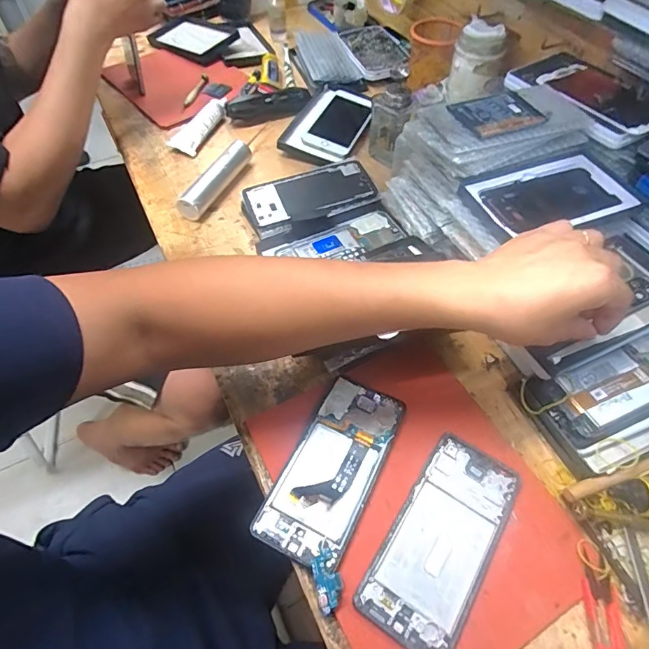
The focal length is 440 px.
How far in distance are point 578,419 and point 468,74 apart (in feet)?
1.688

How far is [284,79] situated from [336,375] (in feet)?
1.907

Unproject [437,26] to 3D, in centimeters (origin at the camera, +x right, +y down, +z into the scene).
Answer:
(17.9, -47.1, 68.8)

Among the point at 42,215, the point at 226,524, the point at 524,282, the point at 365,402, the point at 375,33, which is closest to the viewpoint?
the point at 524,282

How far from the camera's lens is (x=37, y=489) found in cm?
102.4

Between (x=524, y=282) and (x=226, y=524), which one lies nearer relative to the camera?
(x=524, y=282)

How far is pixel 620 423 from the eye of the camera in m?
0.376

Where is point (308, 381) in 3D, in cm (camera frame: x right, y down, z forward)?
(-1.5, 5.7, 43.9)

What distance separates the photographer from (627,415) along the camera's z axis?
0.379 meters

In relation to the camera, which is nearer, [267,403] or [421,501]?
[421,501]

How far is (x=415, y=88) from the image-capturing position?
71.1 cm

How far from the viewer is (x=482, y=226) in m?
0.427

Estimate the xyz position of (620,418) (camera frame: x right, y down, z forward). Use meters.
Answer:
(0.259, 0.082, 0.377)

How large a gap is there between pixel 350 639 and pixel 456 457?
0.163 m

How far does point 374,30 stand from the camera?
31.03 inches

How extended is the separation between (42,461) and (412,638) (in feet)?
3.186

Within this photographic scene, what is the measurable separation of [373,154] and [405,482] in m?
0.482

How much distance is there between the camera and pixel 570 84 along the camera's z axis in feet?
1.731

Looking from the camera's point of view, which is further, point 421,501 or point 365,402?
point 365,402

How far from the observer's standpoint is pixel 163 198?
0.596 metres

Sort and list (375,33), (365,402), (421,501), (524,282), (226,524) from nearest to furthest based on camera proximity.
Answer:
(524,282)
(421,501)
(365,402)
(226,524)
(375,33)

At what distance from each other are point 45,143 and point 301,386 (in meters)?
0.433

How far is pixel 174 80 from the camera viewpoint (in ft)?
2.472
